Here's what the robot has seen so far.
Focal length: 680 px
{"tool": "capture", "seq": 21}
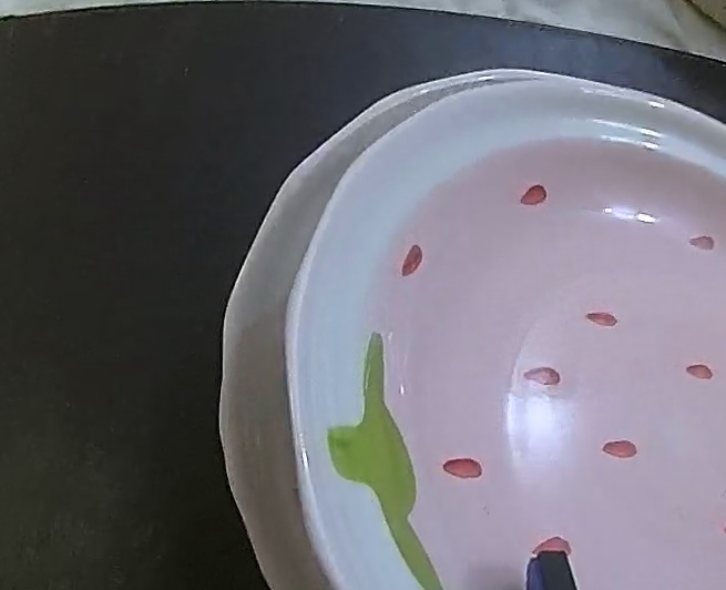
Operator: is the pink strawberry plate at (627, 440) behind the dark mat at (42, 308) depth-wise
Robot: No
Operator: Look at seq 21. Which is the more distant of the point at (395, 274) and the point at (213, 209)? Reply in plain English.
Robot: That's the point at (213, 209).
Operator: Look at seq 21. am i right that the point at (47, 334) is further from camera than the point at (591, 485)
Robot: Yes
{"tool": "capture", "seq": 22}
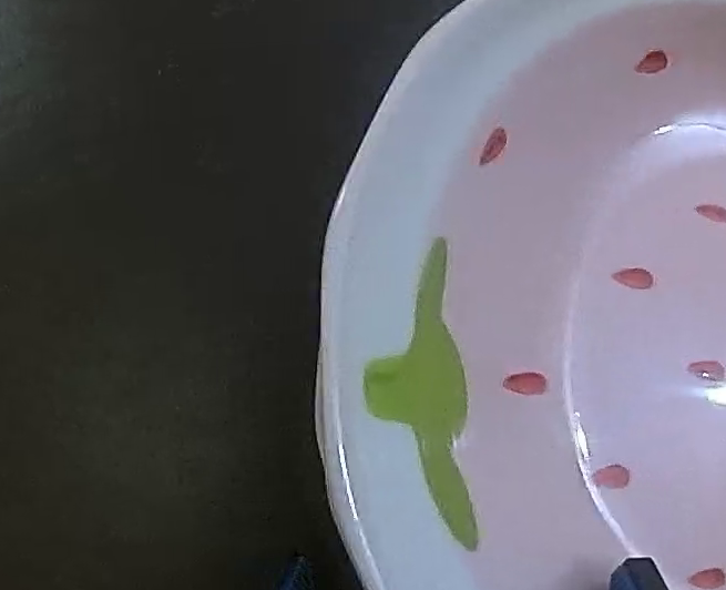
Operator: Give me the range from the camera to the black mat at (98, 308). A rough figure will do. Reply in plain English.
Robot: 15cm.
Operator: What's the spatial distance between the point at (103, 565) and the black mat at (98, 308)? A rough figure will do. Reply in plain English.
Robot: About 6cm.
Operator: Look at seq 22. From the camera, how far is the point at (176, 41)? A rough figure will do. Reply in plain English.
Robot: That's 17cm.
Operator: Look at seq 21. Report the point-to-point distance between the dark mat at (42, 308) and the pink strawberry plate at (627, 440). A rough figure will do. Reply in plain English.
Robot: About 17cm, straight-line.
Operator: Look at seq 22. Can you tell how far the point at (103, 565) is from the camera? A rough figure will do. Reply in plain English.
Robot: The depth is 14cm.
